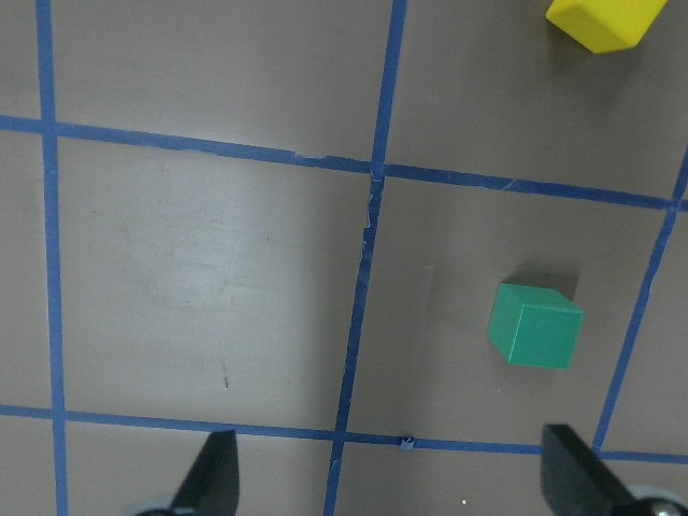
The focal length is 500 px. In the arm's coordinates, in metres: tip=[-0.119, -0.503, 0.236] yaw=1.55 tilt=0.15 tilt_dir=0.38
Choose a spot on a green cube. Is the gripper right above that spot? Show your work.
Green cube: at (535, 323)
Where the gripper would land: (345, 255)
Error right in the picture ≈ 0.137 m
Error up in the picture ≈ -0.045 m
Picture right, in the arm's axes = (cos(yaw), sin(yaw)) = (cos(1.55), sin(1.55)) = (0.021, 1.000)
Picture up, in the arm's axes = (-sin(yaw), cos(yaw)) = (-1.000, 0.021)
Move = error right × picture right + error up × picture up = 0.137 × (0.021, 1.000) + (-0.045) × (-1.000, 0.021) = (0.048, 0.136) m
Goal = tip + move = (-0.119, -0.503) + (0.048, 0.136) = (-0.071, -0.367) m
Length of the move = √(0.048² + 0.136²) = 0.144 m
Lined up (within 0.02 m)? 0.144 ≥ 0.02, so no
